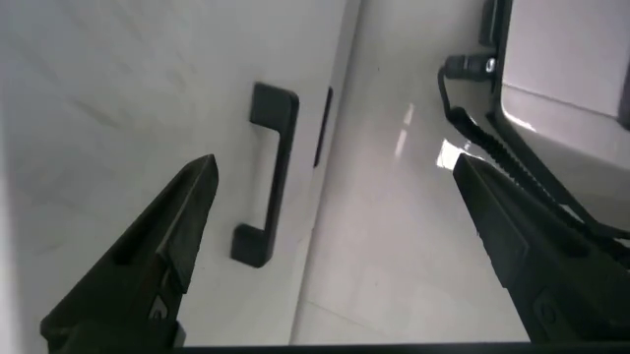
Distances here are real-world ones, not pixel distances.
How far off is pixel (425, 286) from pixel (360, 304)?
0.139 m
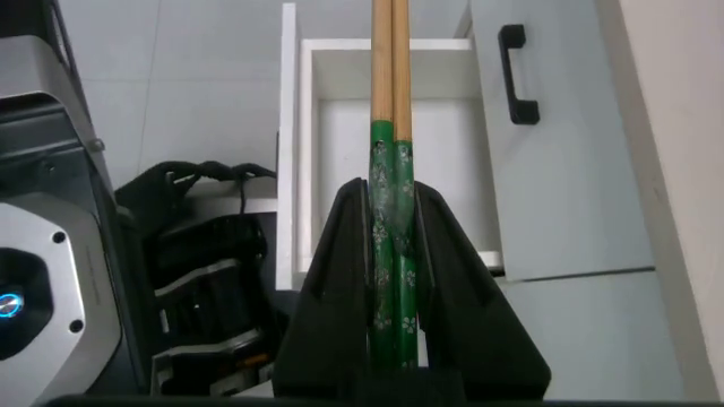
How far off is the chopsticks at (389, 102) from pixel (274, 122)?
0.961 m
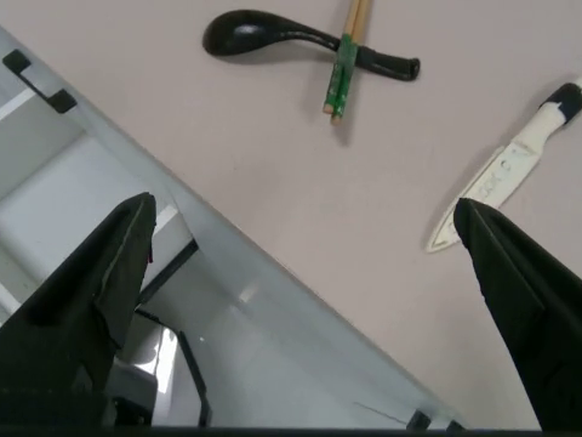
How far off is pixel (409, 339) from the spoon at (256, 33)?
0.244 m
